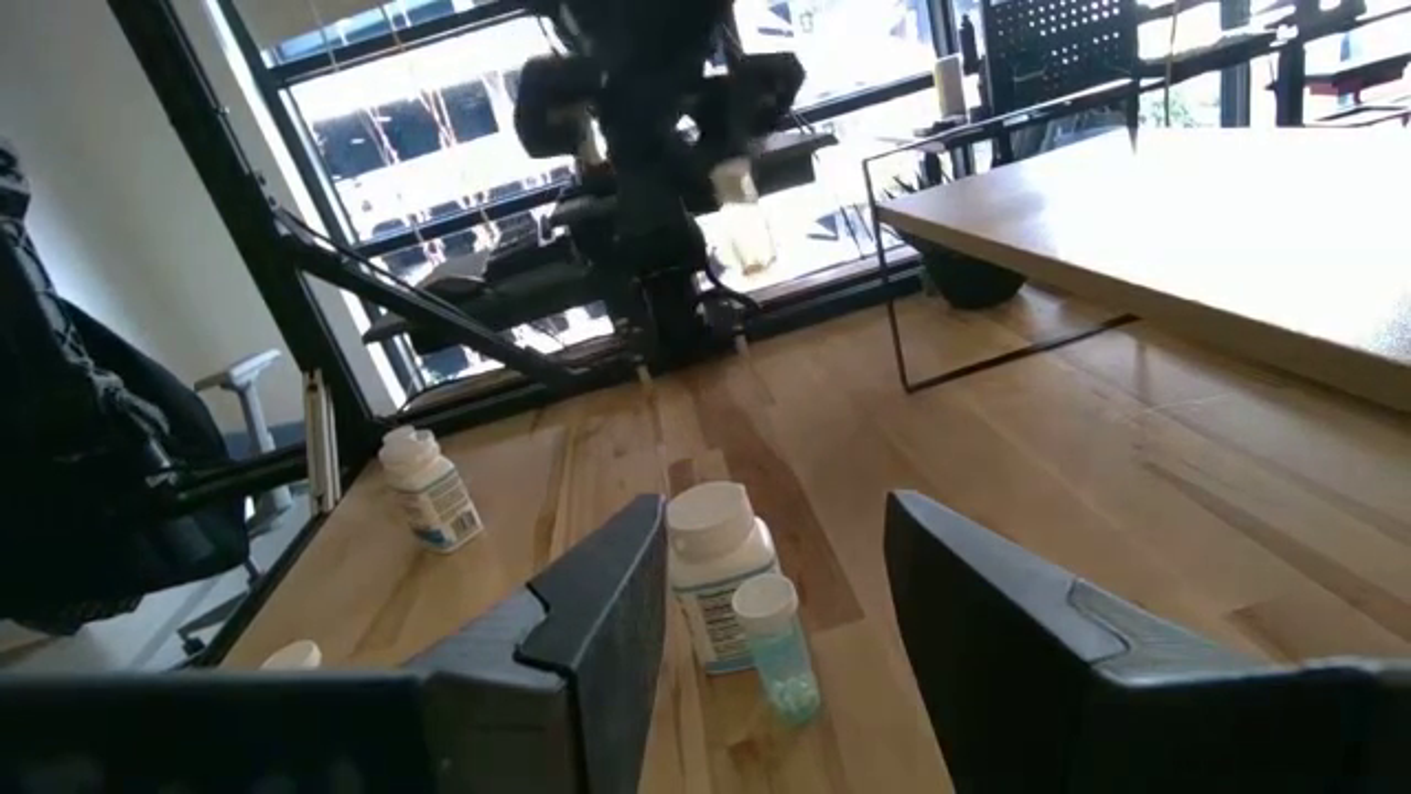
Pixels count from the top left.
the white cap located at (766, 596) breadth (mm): 26
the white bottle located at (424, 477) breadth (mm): 44
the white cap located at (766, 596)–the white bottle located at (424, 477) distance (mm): 309
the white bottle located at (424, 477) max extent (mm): 96
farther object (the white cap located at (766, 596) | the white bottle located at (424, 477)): white bottle
